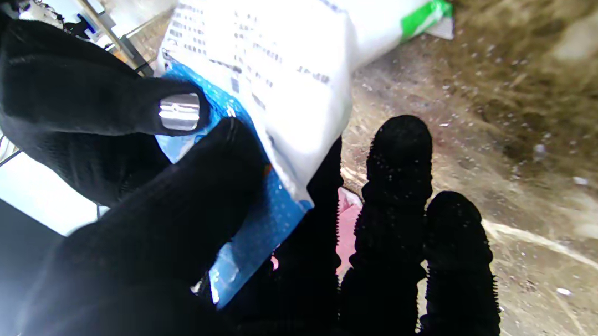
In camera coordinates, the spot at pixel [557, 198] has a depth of 96 millimeters.
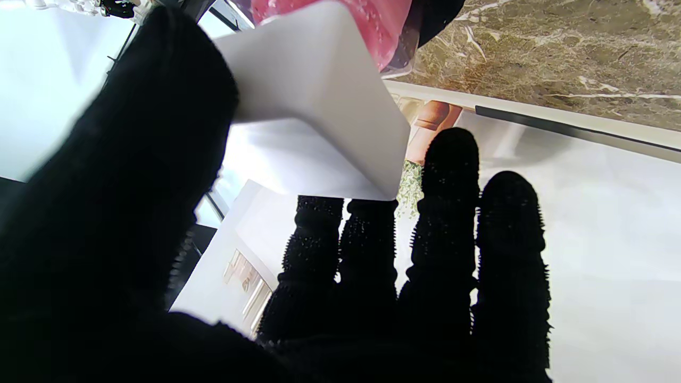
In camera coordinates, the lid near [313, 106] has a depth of 72 millimeters.
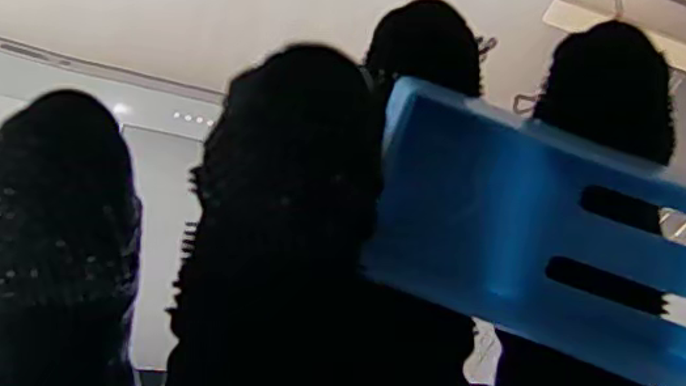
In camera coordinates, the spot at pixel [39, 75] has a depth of 667 millimeters.
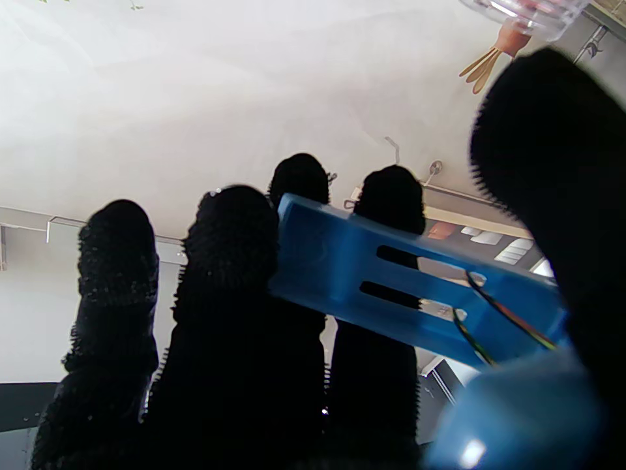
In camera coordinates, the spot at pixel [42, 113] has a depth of 504 millimeters.
